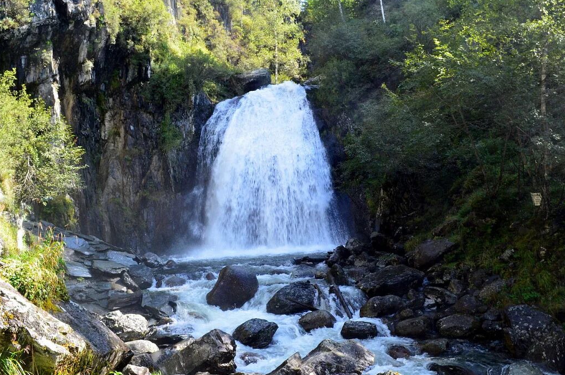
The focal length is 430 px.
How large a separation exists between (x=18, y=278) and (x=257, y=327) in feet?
16.7

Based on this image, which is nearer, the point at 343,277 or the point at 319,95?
the point at 343,277

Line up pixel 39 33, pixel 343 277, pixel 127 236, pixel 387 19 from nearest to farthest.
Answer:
1. pixel 343 277
2. pixel 39 33
3. pixel 127 236
4. pixel 387 19

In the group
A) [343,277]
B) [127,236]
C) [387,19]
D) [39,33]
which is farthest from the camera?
[387,19]

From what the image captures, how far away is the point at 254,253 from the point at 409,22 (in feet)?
52.8

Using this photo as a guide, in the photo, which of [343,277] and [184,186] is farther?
[184,186]

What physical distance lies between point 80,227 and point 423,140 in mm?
15248

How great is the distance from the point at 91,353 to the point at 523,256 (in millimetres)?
10112

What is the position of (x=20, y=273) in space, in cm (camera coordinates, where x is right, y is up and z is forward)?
(-389, -128, 659)

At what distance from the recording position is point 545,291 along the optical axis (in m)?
9.82

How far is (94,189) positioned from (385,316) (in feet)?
52.1

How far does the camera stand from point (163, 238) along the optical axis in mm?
22874

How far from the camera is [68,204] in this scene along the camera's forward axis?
18538mm

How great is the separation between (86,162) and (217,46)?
16.9 m

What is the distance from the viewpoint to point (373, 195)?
19242 millimetres

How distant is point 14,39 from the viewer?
16.5 meters

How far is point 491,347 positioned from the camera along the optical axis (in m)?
9.13

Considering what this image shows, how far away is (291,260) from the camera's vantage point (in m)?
17.1

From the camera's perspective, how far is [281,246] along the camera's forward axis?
20.9 m

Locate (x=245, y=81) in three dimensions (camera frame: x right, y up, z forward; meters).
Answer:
(-2.35, 6.81, 27.69)

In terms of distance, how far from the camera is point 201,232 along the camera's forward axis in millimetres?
22642

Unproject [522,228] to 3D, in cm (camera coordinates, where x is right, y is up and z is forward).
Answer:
(660, -113, 1170)
